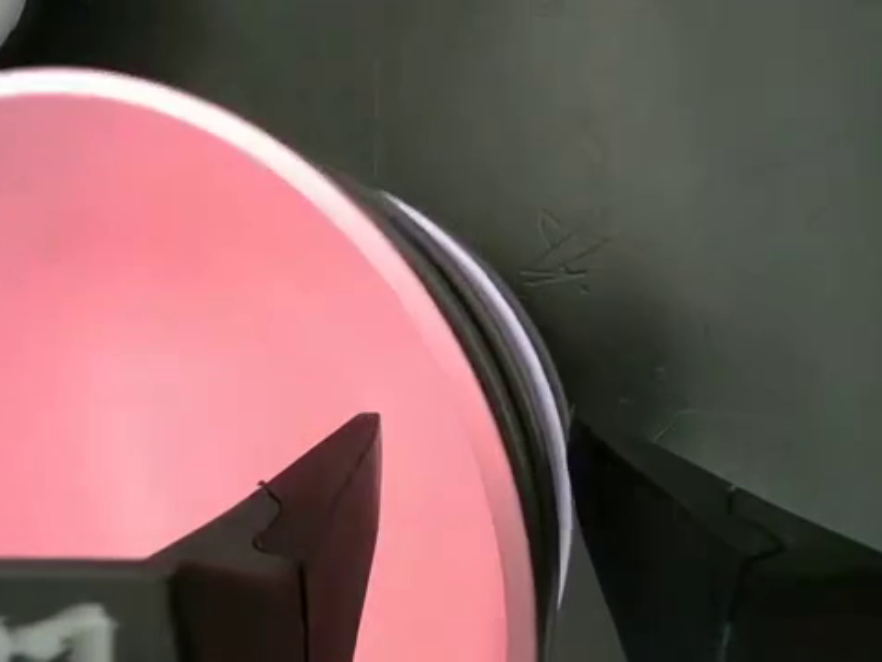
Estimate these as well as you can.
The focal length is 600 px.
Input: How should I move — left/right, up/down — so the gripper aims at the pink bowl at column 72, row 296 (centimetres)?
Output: 9.3 left and 1.4 up
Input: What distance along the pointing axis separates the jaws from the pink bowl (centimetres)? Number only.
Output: 4.0
